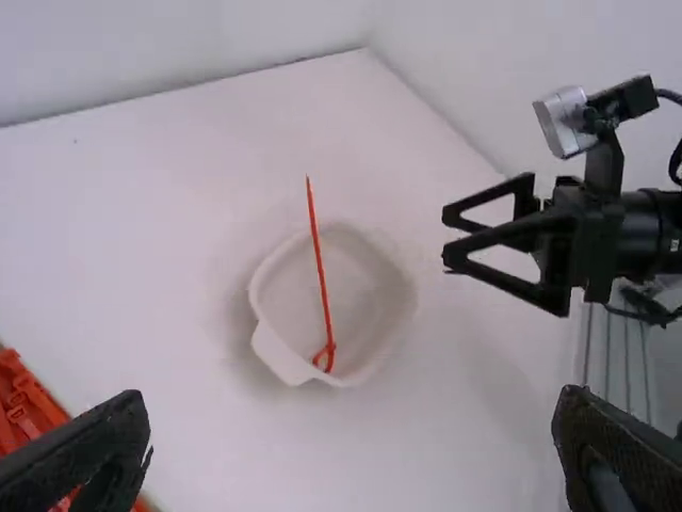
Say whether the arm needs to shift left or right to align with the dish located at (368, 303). Right.
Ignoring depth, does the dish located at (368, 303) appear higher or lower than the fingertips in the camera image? Higher.
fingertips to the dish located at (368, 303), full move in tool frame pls Right: 2.0 cm, down: 18.0 cm, forward: 33.4 cm.
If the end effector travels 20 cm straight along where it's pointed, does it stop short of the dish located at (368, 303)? Yes.
